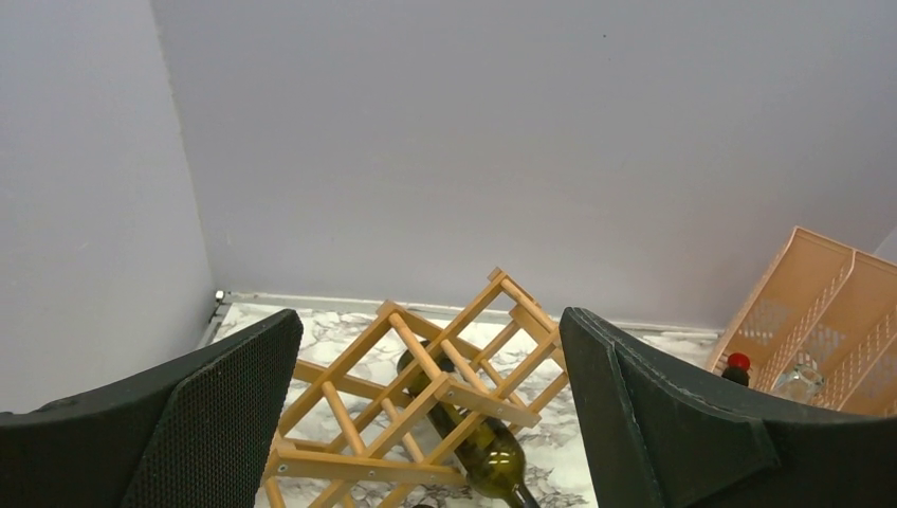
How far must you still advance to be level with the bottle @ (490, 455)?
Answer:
0.080 meters
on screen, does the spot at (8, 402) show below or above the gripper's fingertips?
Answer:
below
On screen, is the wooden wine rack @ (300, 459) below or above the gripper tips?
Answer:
below
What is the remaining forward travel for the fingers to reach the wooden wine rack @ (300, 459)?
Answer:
0.026 meters
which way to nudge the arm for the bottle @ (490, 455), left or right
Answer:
right
